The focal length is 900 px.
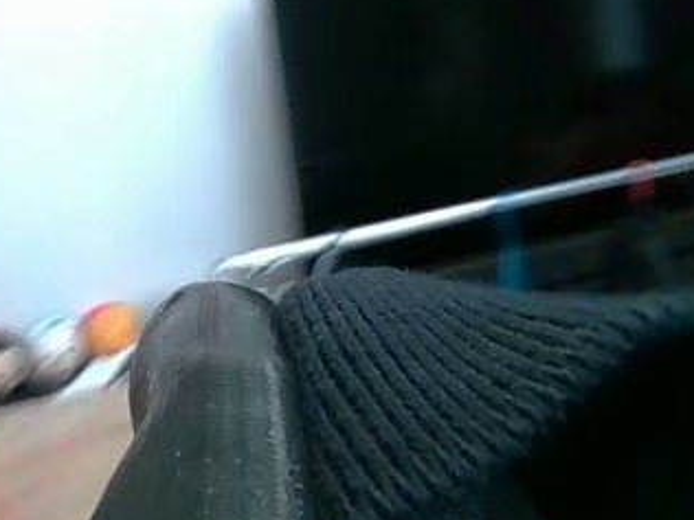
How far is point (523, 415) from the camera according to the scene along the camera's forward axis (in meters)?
0.06

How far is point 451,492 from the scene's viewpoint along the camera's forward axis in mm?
59

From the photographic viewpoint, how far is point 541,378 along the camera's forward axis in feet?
0.22

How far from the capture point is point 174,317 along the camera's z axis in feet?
0.28

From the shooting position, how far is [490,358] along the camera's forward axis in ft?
0.22

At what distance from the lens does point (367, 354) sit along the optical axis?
2.77 inches

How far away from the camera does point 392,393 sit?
0.07 metres

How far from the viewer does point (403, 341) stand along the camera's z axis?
71 millimetres

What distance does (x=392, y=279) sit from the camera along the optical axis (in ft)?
0.27
